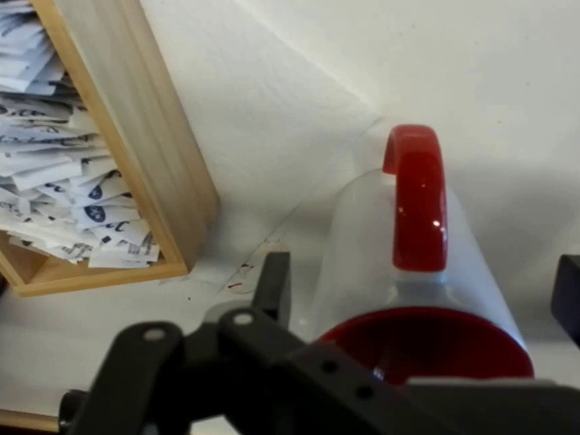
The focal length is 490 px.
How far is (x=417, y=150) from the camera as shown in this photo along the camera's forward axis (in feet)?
0.557

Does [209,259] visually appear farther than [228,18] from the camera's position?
Yes

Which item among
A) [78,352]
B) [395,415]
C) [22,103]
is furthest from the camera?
[78,352]

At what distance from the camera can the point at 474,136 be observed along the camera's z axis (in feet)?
0.780

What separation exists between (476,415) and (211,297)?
0.253 metres

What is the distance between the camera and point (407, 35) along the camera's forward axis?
21.6 centimetres

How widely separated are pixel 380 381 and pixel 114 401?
0.047 meters

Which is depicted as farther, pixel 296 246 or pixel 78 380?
pixel 78 380

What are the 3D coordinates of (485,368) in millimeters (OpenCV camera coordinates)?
(75, 58, 183)

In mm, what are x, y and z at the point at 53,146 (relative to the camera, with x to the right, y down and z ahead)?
(-91, -28, 199)

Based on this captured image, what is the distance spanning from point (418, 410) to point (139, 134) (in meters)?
0.165

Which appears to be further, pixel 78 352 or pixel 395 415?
pixel 78 352

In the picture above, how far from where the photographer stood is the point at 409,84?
0.748 feet

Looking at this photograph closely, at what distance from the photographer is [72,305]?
342mm

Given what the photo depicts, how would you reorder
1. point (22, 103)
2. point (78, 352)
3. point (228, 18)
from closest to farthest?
point (22, 103) < point (228, 18) < point (78, 352)

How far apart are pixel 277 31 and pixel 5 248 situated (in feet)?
0.524

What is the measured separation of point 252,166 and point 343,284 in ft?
0.346

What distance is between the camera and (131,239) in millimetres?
219

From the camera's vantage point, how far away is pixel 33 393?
407 mm

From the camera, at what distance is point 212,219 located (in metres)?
0.263

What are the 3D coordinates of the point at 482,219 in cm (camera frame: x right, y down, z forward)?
(10.6, 0.1, 26.4)

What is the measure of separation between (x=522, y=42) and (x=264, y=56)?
0.116 meters

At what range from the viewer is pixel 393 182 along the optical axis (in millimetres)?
227
